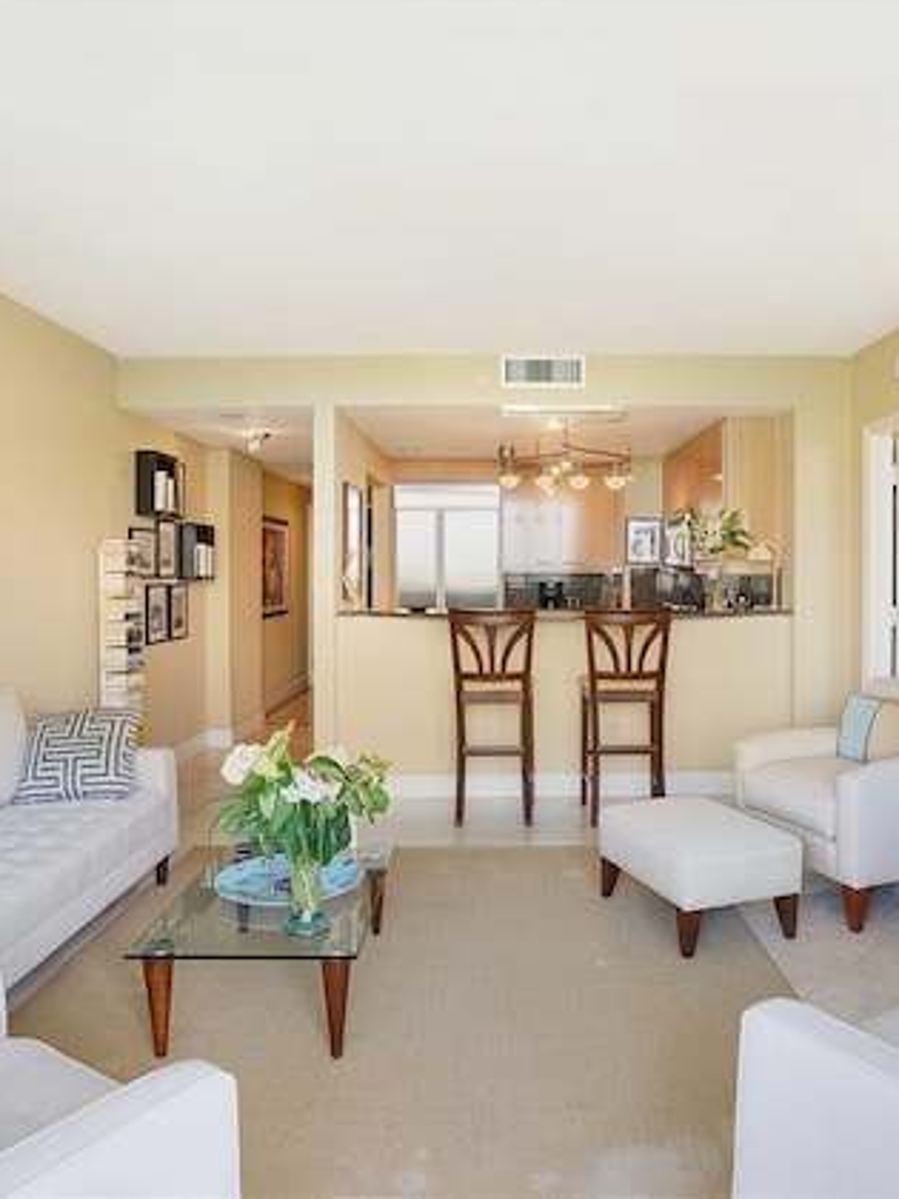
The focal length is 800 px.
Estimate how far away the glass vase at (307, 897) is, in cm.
224.3
